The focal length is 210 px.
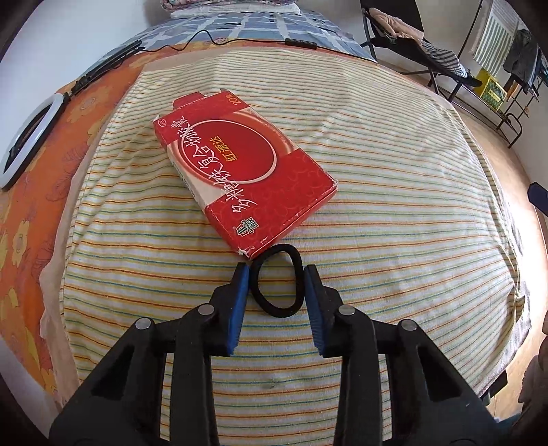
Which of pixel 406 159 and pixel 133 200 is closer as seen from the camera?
pixel 133 200

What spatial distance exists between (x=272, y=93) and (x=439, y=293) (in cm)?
25.3

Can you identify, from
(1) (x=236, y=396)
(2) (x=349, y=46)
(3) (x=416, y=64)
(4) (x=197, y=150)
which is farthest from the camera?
(3) (x=416, y=64)

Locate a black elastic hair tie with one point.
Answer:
(278,280)

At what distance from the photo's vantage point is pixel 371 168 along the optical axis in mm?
169

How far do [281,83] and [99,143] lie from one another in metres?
0.218

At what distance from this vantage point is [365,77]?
0.257 meters

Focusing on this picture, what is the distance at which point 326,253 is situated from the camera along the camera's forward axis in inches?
5.22

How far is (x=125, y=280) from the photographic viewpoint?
107mm

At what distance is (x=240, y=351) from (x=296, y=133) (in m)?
0.171

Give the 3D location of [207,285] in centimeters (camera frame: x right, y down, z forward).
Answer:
(-4.0, 4.1, 11.6)

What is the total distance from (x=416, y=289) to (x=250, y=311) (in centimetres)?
12.1

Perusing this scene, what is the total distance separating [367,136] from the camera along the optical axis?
0.620 ft

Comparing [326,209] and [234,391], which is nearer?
[234,391]

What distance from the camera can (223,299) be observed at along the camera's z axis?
85 mm

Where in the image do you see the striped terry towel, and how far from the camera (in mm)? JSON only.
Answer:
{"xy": [376, 178], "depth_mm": 166}

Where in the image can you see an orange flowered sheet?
(34, 205)

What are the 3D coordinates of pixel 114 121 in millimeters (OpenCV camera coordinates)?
(-185, -109, 173)

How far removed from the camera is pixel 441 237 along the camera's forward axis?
148 millimetres

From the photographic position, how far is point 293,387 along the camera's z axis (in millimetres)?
95
